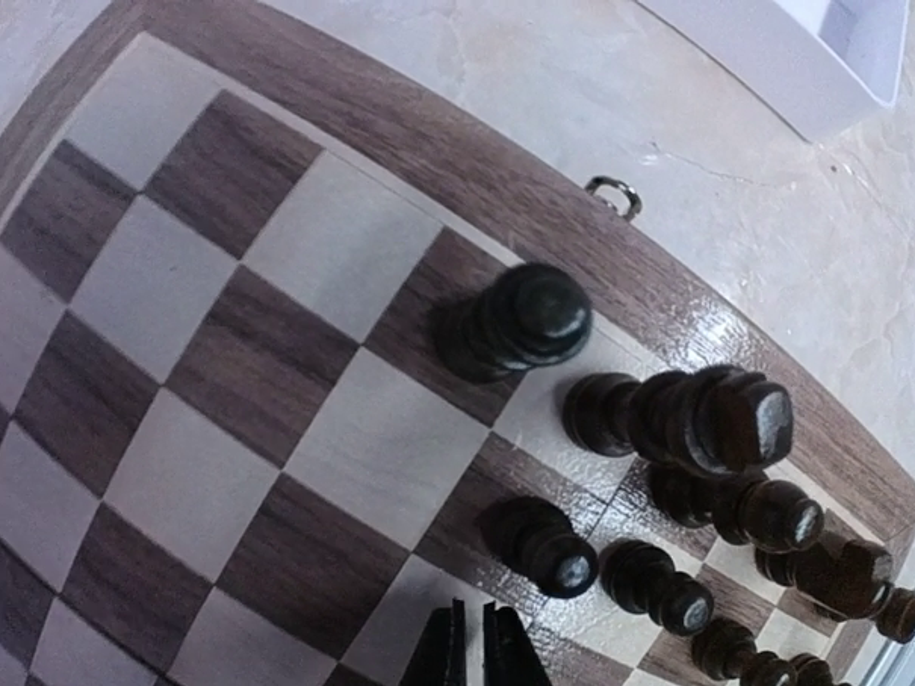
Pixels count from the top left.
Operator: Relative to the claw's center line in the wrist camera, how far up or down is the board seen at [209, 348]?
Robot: 4.6 cm up
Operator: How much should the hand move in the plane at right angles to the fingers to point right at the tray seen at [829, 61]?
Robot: 10.7 cm to the right; 11.7 cm up
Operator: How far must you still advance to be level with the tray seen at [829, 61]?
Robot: 8.0 cm
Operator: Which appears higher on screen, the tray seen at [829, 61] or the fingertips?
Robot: the tray seen at [829, 61]
